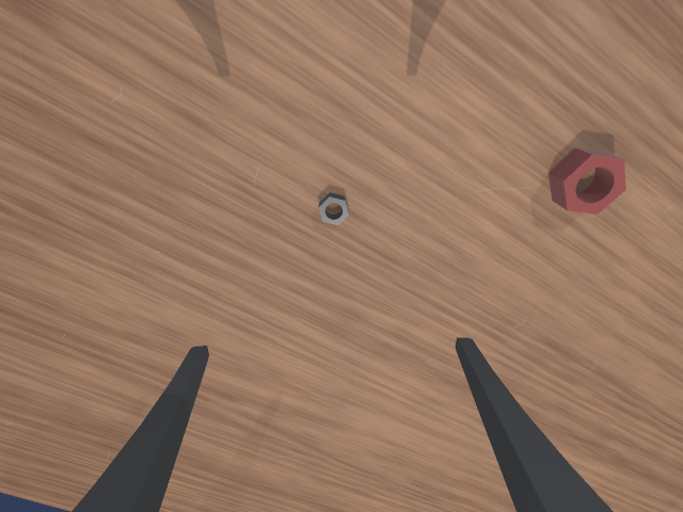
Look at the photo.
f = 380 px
Give the depth of the surface at (206, 218) relative to the camera. Round it.
~23 cm
Is the nut @ (330, 217) more remote from the camera than the surface at (269, 303)? Answer yes or no.
no
The surface at (169, 227) — depth? Round it.
~23 cm
Estimate depth: the surface at (457, 105). Round it.
~20 cm
